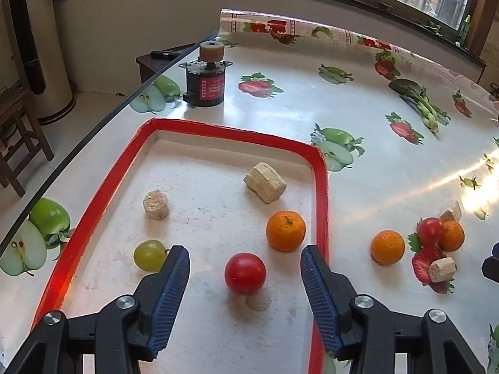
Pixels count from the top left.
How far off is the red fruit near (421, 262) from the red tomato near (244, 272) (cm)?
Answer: Roughly 19.9 cm
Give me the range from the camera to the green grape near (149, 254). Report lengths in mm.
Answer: Roughly 191 mm
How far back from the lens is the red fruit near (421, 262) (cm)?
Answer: Roughly 22.9 cm
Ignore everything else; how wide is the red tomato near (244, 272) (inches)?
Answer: Roughly 1.2 in
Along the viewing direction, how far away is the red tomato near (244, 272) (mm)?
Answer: Roughly 186 mm
